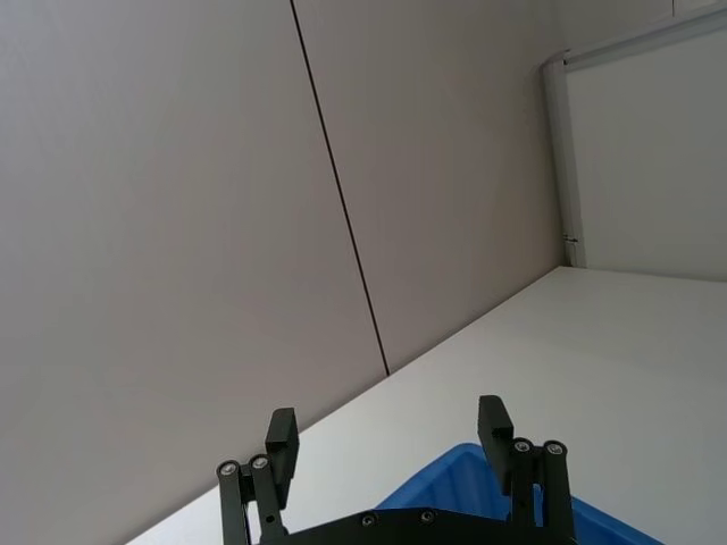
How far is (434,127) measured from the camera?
24.23 inches

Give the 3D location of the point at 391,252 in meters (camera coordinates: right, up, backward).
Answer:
(0.034, 0.017, -0.593)

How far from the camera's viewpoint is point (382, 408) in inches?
21.01

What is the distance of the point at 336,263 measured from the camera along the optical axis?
545 millimetres

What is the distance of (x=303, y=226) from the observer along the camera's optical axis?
0.514 meters

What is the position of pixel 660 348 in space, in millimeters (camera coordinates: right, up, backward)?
(341, -95, -513)

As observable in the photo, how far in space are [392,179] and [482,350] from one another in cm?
25.7

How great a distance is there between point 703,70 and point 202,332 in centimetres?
70.4

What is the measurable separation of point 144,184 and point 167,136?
0.050 m

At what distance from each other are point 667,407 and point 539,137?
48.3 centimetres

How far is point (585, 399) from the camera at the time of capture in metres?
0.463

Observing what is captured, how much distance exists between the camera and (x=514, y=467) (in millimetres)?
147

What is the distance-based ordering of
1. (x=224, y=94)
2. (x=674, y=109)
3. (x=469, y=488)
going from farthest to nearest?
(x=674, y=109) > (x=224, y=94) > (x=469, y=488)

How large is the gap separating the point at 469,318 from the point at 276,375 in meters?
0.325

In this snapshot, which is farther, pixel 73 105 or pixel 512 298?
pixel 512 298

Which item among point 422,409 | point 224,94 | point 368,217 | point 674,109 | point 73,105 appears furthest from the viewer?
point 674,109

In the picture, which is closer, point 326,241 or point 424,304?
point 326,241

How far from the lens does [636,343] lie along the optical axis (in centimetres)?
53.5

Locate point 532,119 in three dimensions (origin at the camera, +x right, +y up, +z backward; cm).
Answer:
(27.7, 24.3, -74.0)

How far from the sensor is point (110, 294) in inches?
15.95

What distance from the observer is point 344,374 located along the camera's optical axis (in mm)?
567

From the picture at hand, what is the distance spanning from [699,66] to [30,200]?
30.67 inches

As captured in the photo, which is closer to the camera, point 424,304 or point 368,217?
point 368,217
